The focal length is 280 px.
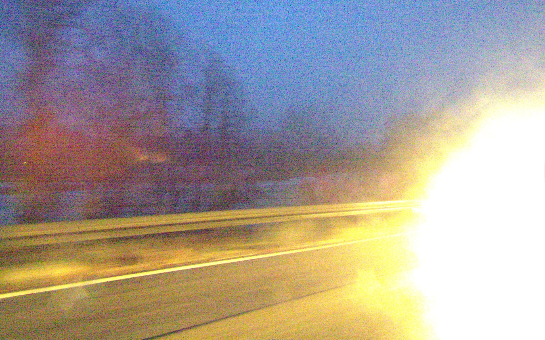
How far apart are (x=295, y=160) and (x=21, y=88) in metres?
22.7

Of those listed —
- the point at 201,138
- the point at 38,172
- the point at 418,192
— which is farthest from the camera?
the point at 201,138

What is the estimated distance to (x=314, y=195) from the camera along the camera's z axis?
1257 inches

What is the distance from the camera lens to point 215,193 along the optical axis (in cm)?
3651

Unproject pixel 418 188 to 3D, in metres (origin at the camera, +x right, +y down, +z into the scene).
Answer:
(7.32, 0.81, 14.21)

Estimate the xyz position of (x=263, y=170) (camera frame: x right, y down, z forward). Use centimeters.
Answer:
(-128, -22, 3185)

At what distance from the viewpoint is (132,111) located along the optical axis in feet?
69.5

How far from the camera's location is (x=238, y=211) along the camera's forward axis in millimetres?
5481

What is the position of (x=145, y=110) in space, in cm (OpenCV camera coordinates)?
(-997, -455, 2153)

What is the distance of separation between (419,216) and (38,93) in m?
23.6

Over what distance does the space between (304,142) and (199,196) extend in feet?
42.4

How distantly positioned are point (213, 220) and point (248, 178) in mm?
36147

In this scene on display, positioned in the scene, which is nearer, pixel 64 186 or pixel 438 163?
pixel 64 186

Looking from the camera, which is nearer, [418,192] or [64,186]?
[418,192]

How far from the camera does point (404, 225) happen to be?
26.7ft

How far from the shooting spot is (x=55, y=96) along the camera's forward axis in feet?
63.2

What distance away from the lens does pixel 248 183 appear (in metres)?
42.8

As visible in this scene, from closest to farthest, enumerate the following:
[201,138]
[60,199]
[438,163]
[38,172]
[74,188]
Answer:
[60,199]
[74,188]
[38,172]
[201,138]
[438,163]

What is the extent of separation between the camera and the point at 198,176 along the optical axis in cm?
3016

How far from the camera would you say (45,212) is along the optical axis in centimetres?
2074

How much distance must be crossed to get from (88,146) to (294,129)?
2003 centimetres

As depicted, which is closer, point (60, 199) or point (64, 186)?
point (60, 199)

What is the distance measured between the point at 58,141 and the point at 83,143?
141cm
